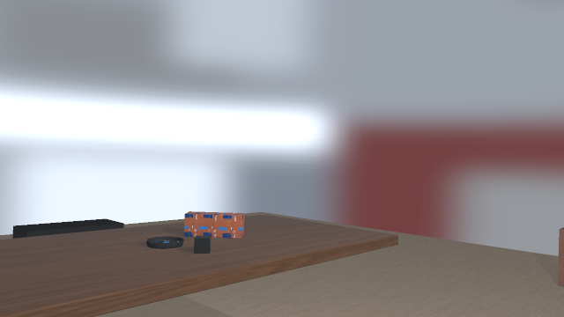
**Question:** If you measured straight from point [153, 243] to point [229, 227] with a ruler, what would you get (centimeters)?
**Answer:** 22.7 centimetres

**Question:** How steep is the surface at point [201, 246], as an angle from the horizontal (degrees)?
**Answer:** 90°

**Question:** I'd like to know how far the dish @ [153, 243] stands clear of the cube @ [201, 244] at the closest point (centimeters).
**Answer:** 4.9 centimetres

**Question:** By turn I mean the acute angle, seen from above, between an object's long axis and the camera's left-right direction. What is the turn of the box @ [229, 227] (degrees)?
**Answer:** 1°

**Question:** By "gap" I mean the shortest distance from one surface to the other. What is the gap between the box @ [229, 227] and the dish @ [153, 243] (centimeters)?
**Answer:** 8.4 centimetres

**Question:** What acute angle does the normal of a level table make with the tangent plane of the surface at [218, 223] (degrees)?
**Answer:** 0°

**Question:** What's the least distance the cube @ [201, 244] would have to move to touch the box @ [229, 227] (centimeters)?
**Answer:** 16.6 centimetres

